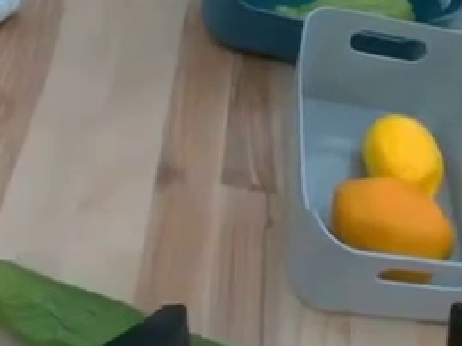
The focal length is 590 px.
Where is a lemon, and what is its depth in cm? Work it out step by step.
Position in the image: (404, 157)
Edges: (366, 137), (444, 165)
Span in the image = √((444 − 366)² + (165 − 137)²) = 83 px
True span ≈ 5.5 cm
Depth = focal length × true span / span in the image = 590 × 5.5 / 83 = 39.1 cm
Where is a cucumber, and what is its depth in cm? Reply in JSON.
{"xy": [63, 318], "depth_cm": 28.7}
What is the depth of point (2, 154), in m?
0.370
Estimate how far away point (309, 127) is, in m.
0.439
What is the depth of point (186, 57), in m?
0.454
